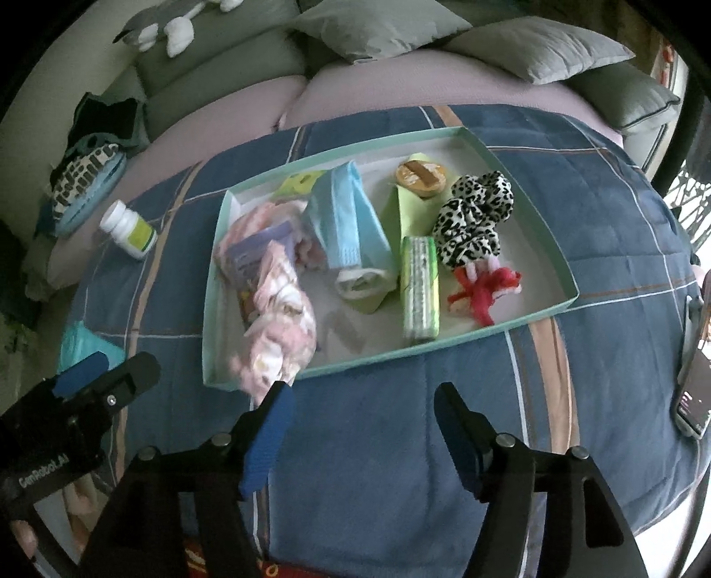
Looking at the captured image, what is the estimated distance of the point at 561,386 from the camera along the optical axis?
15.1 cm

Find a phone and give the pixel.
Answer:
[693,391]

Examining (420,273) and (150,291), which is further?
(150,291)

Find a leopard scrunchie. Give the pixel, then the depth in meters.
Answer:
[475,218], 0.198 meters

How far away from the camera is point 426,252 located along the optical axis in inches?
6.45

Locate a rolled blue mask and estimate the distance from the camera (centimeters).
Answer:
(350, 231), 17.6 centimeters

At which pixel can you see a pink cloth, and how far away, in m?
[279,320], 0.152 m

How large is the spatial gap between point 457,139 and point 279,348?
0.953 feet

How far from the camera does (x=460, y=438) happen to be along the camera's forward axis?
0.278 feet

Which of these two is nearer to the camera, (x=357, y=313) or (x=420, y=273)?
(x=420, y=273)

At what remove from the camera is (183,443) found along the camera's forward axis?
7.50 inches

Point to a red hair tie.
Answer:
[484, 289]

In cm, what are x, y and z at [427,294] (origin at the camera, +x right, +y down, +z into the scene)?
(3.9, -1.1, 15.4)

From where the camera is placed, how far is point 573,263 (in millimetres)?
180

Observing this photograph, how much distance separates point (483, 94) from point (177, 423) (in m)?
0.656

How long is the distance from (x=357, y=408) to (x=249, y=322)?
0.102 m

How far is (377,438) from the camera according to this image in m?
0.168

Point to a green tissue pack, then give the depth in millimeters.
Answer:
(420, 289), 155 millimeters

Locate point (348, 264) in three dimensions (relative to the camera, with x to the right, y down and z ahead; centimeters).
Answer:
(-0.7, -3.2, 17.9)

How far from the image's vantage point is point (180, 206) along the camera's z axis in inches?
13.42

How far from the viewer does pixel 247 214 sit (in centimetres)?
24.2

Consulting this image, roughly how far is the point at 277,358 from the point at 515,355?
15.8 centimetres

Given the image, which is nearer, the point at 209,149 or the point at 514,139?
the point at 514,139
